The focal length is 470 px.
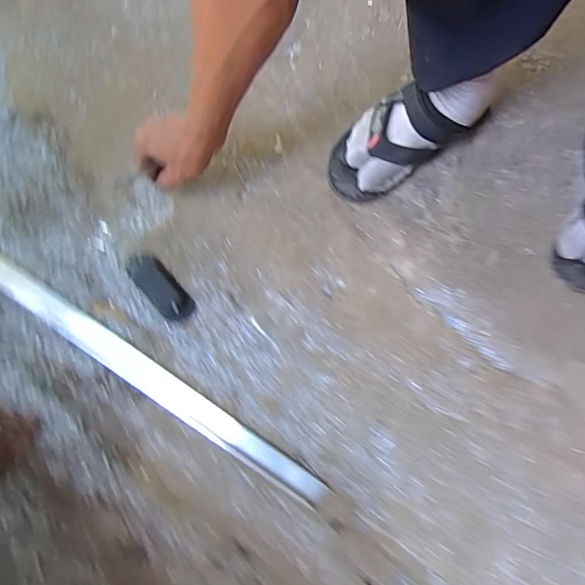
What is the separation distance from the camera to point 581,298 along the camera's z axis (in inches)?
23.35

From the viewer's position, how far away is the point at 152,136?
22.35 inches

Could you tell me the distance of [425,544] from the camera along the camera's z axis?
50.2 cm

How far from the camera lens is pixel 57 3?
0.786 m

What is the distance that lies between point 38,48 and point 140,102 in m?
0.194

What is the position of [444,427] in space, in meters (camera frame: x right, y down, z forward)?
(0.181, 0.160, 0.546)

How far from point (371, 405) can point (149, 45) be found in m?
0.648

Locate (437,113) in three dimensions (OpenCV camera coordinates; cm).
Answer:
(19.2, -23.5, 61.6)

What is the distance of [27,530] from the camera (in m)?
0.502

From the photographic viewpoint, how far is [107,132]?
0.717 meters

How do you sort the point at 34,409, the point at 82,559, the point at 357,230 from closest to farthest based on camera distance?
the point at 82,559, the point at 34,409, the point at 357,230

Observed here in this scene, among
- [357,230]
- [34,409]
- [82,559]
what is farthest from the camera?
[357,230]

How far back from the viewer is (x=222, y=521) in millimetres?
503

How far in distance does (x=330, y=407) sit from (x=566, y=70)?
61.5 centimetres

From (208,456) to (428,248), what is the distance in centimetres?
38.6

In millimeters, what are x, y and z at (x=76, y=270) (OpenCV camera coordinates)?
(-271, -28, 614)

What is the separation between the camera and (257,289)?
24.07 inches

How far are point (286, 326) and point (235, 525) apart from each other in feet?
0.757

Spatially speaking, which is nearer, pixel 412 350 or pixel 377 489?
pixel 377 489

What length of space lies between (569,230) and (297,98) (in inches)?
17.07

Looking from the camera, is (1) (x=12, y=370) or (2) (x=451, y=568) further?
(1) (x=12, y=370)

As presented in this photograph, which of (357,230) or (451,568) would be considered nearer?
(451,568)

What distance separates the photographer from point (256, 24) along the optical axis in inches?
16.28
